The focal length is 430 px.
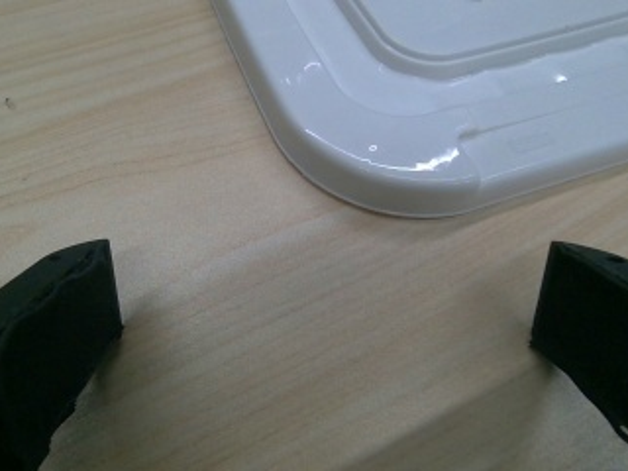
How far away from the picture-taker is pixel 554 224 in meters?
0.113

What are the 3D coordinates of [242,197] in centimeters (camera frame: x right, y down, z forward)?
(-1.9, -1.0, 11.2)

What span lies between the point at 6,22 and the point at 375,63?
12.4 cm

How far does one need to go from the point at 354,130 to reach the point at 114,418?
0.279 ft

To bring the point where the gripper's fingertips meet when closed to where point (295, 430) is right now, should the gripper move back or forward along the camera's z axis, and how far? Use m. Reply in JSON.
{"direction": "back", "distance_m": 0.026}

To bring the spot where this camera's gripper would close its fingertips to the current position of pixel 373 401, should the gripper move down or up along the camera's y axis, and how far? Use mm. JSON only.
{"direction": "down", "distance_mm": 28}

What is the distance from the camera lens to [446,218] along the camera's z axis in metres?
0.112

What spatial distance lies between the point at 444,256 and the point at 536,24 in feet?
0.260

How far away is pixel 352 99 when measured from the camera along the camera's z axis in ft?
0.365

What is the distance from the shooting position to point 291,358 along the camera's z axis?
0.094 meters

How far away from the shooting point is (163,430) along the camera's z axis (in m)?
0.086

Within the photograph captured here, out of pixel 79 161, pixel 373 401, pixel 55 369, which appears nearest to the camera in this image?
pixel 55 369

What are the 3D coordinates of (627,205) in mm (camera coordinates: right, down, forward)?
(83, -8, 117)

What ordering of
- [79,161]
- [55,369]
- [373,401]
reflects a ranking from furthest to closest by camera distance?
[79,161], [373,401], [55,369]

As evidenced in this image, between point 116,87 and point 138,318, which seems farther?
point 116,87

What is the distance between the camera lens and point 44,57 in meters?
0.131

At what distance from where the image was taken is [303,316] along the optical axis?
3.88 inches

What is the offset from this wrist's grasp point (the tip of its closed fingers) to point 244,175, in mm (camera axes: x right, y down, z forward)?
(-22, -24, 1)

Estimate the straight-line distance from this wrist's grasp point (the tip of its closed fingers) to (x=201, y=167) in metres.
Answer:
0.043

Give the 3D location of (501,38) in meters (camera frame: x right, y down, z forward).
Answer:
(0.054, -0.058, 0.127)

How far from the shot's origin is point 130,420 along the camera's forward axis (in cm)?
8.7

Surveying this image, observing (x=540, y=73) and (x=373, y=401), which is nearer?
(x=373, y=401)

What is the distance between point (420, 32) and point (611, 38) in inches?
2.39

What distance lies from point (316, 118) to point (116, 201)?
0.185 feet

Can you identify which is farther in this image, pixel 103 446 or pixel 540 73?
pixel 540 73

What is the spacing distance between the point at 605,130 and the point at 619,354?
2.83 inches

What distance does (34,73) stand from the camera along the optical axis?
0.418 feet
